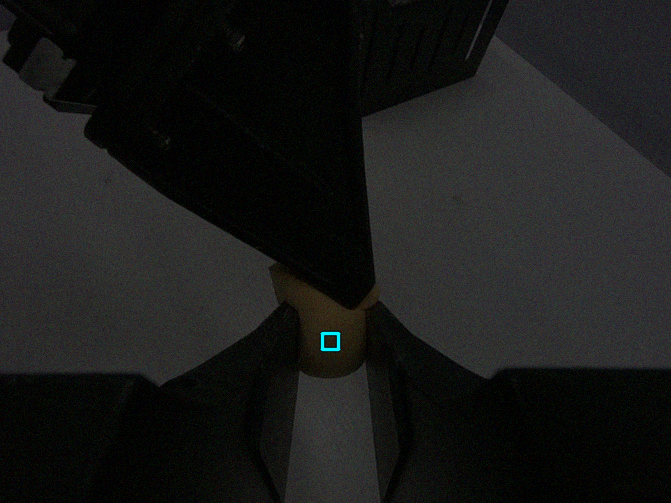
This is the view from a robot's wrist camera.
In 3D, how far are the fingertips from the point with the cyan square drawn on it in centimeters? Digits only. 2.1
